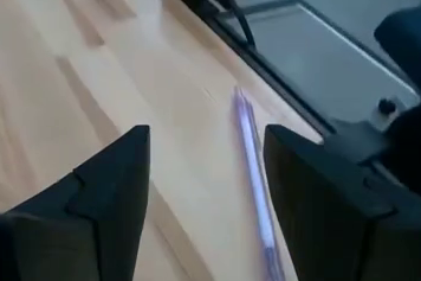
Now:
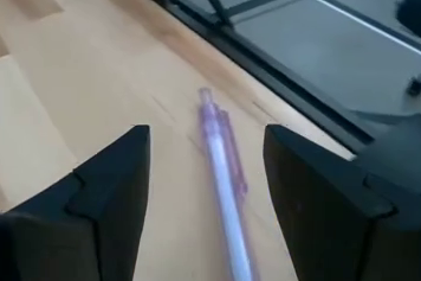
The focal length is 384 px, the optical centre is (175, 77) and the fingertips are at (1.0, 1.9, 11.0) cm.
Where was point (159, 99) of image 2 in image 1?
[208, 89]
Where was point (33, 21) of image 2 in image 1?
[117, 22]
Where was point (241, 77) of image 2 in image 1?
[260, 83]
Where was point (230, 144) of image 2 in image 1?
[254, 128]
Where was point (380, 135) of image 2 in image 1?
[338, 133]
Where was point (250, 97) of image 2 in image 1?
[264, 97]
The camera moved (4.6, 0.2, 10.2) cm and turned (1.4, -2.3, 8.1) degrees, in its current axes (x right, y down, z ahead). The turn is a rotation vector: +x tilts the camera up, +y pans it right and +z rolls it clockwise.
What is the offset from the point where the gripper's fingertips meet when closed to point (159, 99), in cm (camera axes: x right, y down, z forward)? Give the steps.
Same point in image 1: (208, 89)
Lens distortion: small
Without the rotation = (208, 89) rotated by (-1.4, 2.3, -8.1) degrees = (226, 93)
Parallax in x = 226 - 159 = 67 px
Pixels from centre = 226 - 175 = 51 px
Depth = (focal length × move right - pixels from centre × move ahead) / parallax = (384 × 4.6 - 51 × 10.2) / 67 = (1766.4 - 520.2) / 67 = 1246.2 / 67 = 18.6 cm
Right of the camera = (x - centre x) × depth / focal length = (159 - 175) × 18.6 / 384 = -0.8 cm
Down from the camera = (y - centre y) × depth / focal length = (99 - 77) × 18.6 / 384 = 1.1 cm
From the fingertips = (right, down, depth) - fingertips = (-0.8, 1.1, 18.6) - (1.0, 1.9, 11.0) = (-1.8, -0.8, 7.6) cm
Between the fingers? no
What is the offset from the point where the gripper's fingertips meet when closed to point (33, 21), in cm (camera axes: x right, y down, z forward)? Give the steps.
Same point in image 1: (117, 22)
Lens distortion: small
Without the rotation = (117, 22) rotated by (-1.4, 2.3, -8.1) degrees = (126, 39)
Parallax in x = 126 - 33 = 93 px
Pixels from centre = 126 - 175 = -49 px
Depth = (focal length × move right - pixels from centre × move ahead) / parallax = (384 × 4.6 - (-49) × 10.2) / 93 = (1766.4 - (-499.8)) / 93 = 2266.2 / 93 = 24.4 cm
Right of the camera = (x - centre x) × depth / focal length = (33 - 175) × 24.4 / 384 = -9.0 cm
Down from the camera = (y - centre y) × depth / focal length = (21 - 77) × 24.4 / 384 = -3.6 cm
From the fingertips = (right, down, depth) - fingertips = (-9.0, -3.6, 24.4) - (1.0, 1.9, 11.0) = (-10.0, -5.5, 13.4) cm
Between the fingers? no
